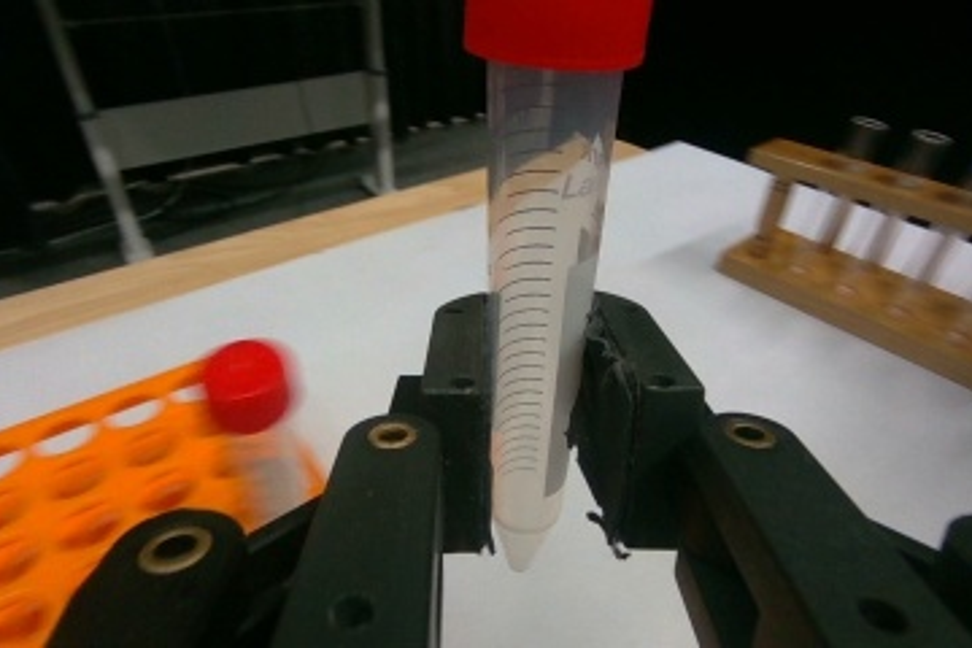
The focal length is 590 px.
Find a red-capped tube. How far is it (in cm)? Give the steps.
Location: (557, 33)
Edge pixels: (465, 35), (646, 35)
Apparent size = 646 - 465 = 181 px
Physical size ≈ 1.9 cm
Depth = focal length * physical size / apparent size = 590 * 1.9 / 181 = 6.2 cm
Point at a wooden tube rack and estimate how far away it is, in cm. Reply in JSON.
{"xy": [970, 344], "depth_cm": 31.5}
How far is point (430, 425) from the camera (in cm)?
7.1
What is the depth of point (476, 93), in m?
2.418
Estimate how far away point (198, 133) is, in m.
1.548
